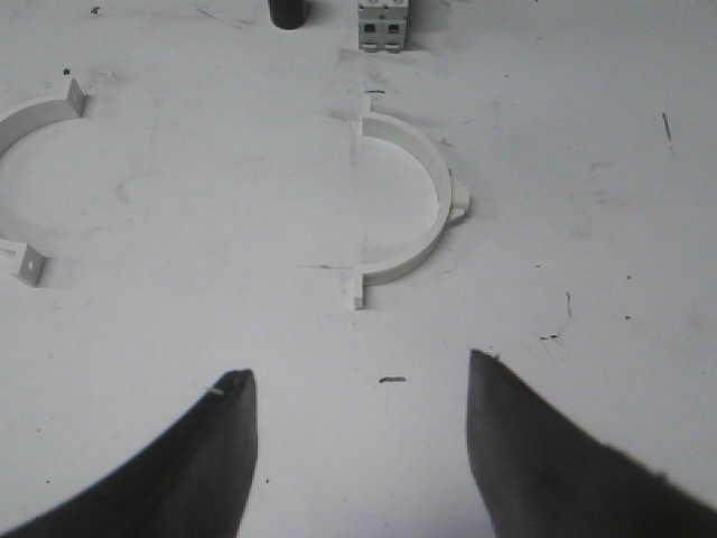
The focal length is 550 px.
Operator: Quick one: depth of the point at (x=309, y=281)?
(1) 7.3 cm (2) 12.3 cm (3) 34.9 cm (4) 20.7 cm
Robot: 3
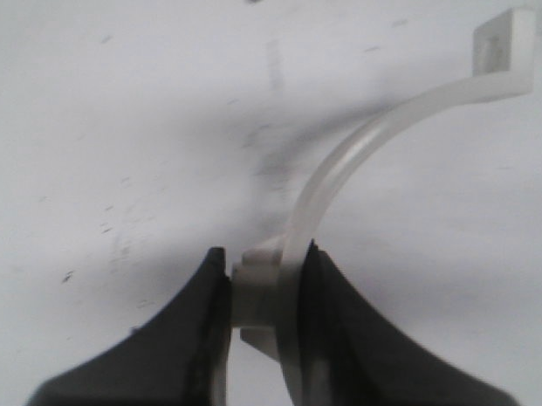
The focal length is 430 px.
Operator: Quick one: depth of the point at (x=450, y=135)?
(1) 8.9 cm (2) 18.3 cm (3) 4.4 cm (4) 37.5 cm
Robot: 2
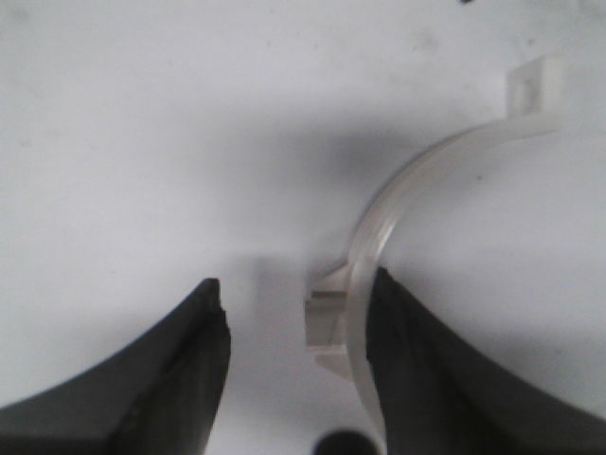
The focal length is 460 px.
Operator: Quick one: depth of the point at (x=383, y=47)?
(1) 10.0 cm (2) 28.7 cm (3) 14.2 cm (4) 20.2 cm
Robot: 3
